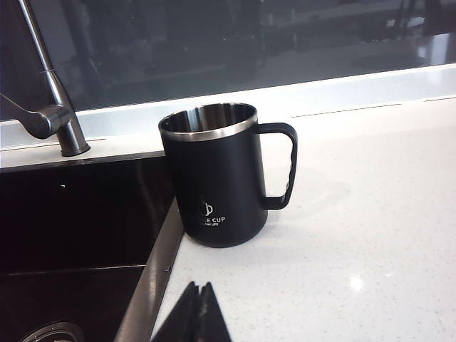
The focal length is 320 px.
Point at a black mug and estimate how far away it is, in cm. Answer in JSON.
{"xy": [217, 182], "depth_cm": 25.2}
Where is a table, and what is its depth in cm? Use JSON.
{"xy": [370, 235], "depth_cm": 27.5}
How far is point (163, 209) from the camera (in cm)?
51.8
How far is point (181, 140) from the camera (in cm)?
24.1
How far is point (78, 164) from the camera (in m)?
0.498
